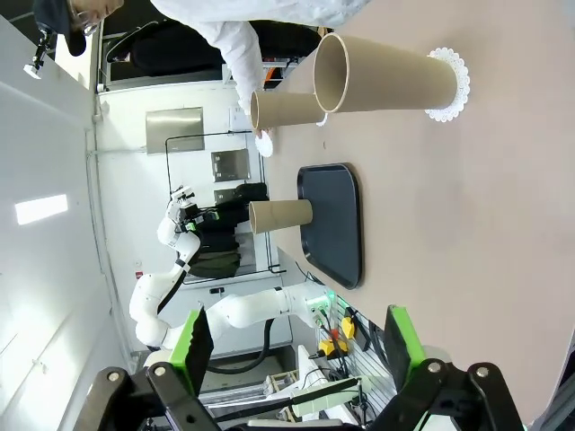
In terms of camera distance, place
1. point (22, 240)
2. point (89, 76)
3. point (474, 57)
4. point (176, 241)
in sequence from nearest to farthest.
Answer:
1. point (474, 57)
2. point (176, 241)
3. point (22, 240)
4. point (89, 76)

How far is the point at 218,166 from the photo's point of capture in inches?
175.87

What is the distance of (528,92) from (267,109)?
50.6cm

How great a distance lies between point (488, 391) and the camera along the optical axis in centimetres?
8.0

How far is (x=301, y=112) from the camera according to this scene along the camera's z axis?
0.679 metres

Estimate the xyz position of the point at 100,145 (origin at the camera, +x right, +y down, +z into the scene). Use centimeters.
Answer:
(-265.4, -115.1, 393.9)

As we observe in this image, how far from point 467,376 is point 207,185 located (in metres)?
4.569

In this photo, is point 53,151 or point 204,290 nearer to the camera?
point 53,151

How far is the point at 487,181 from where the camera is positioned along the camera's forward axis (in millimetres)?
317

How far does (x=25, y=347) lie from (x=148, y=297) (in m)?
1.575

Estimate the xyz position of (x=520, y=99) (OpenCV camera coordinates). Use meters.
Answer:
(0.232, -0.129, 0.250)

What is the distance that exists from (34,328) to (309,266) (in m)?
2.288

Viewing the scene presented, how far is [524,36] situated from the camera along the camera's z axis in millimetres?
221

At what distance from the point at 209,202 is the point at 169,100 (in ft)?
5.245

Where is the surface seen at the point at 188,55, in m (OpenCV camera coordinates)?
(-0.766, -1.306, 2.145)

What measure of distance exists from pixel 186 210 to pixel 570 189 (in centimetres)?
112.0

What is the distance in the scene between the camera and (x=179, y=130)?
4253 mm

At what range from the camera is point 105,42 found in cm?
370.0

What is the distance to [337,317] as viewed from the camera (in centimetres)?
111.5

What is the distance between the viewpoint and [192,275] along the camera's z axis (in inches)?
172.23

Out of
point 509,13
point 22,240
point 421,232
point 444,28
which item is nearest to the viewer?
point 509,13

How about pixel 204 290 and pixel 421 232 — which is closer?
pixel 421 232

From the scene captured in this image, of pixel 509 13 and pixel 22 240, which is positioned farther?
pixel 22 240
